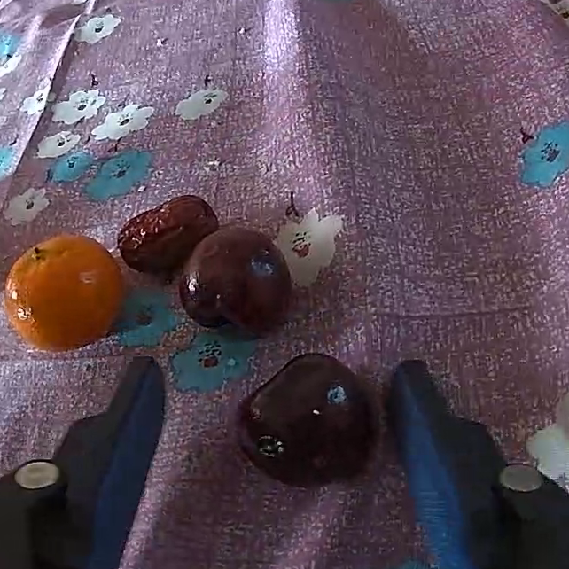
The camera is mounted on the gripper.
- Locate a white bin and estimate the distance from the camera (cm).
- I can't answer that: there isn't a white bin in the photo.
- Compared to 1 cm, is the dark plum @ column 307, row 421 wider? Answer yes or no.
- yes
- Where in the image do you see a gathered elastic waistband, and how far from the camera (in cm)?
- I can't tell, because I don't see any gathered elastic waistband.
